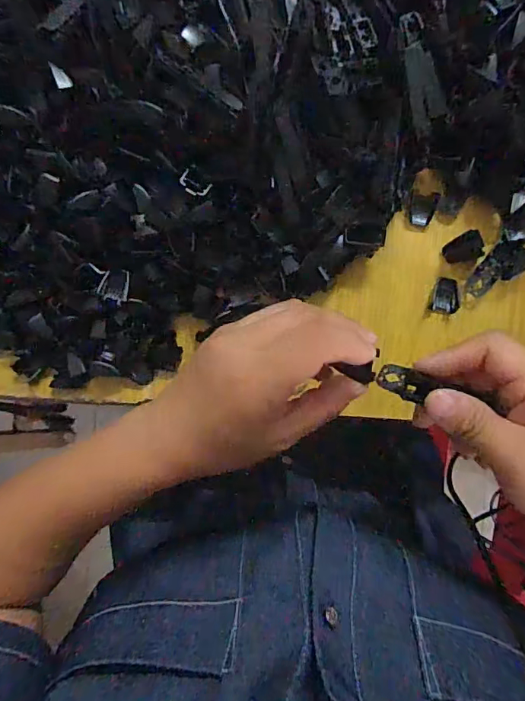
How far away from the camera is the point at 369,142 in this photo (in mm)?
290

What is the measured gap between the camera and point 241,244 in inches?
12.20

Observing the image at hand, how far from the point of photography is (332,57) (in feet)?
0.938

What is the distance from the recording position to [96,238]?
0.989 feet

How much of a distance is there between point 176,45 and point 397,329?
0.231m

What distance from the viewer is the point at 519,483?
0.701 ft

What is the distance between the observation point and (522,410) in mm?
220

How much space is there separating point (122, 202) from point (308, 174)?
4.74 inches

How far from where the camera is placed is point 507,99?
281 millimetres

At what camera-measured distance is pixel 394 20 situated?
0.283 m

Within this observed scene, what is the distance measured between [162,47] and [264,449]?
25.4 centimetres

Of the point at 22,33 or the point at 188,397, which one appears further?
the point at 22,33

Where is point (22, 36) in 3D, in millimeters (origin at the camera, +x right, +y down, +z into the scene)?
(-150, -196, 290)

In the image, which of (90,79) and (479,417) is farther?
(90,79)

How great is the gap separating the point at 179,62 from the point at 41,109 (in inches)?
3.62

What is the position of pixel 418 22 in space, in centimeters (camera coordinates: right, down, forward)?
(9.4, -19.7, 28.0)

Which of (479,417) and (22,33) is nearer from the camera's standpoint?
(479,417)

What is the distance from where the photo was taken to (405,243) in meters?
0.319

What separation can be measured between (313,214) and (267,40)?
11.1cm

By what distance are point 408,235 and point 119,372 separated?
22.1 cm

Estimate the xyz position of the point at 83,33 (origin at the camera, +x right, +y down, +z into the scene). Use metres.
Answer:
(-0.112, -0.199, 0.292)
